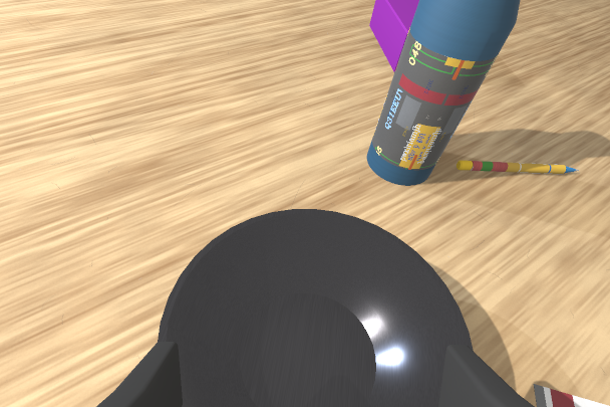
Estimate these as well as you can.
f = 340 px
What distance is the bowl at <313, 354> from the camera at, in inches? From the lens, the bowl at <313, 354> is about 6.5 inches away.
What distance is the bottle at <436, 82> from the camera at, in inches? From the lens, the bottle at <436, 82> is about 7.3 inches away.
What distance is point <199, 264> from the camera at, in inches? From the lens, point <199, 264> is about 5.8 inches away.
What distance is the pen at <513, 167> from the camera at, in inches? From the lens, the pen at <513, 167> is about 10.3 inches away.
What distance is point <434, 280> from the camera at, in inches? From the lens, point <434, 280> is about 6.1 inches away.
What distance is point <440, 337> from the camera at, in inches? From the lens, point <440, 337> is about 5.9 inches away.
